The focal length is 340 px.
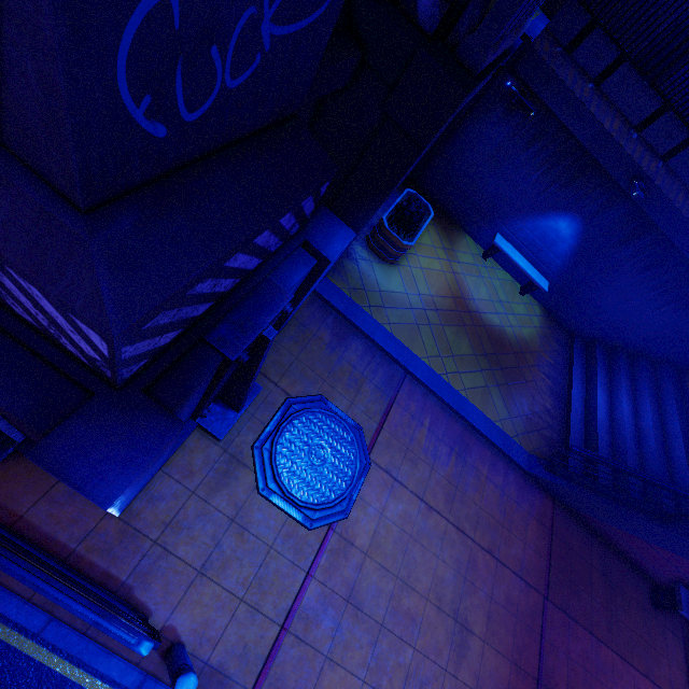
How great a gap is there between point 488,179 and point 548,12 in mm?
7936

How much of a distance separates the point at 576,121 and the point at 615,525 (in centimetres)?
992

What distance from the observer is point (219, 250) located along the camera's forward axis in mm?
2377

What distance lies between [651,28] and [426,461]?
16.3 meters

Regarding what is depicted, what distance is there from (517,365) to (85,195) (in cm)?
1052

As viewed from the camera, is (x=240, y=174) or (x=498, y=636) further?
(x=498, y=636)

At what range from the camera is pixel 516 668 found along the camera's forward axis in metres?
6.21

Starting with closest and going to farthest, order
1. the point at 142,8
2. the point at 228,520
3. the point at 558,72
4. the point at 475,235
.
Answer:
the point at 142,8, the point at 228,520, the point at 558,72, the point at 475,235

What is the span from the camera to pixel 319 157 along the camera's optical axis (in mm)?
3207

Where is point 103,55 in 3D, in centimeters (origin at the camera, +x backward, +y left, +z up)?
(-120, 84, 101)

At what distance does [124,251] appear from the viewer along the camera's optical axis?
1841mm

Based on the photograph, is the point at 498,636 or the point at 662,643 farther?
the point at 662,643

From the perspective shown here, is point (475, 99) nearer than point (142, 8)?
No

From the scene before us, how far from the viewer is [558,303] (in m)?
11.9

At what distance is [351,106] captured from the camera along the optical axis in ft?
16.2

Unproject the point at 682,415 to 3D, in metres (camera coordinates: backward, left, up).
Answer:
(-10.23, -10.03, -2.09)

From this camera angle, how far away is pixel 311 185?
3172mm

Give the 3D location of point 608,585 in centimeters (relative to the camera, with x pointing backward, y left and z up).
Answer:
(-826, -634, -577)

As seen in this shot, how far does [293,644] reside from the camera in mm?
4746

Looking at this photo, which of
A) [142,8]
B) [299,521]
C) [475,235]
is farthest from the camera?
[475,235]

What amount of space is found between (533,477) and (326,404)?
570cm

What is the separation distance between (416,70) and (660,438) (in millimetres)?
11463

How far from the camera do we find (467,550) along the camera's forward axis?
6.73 metres
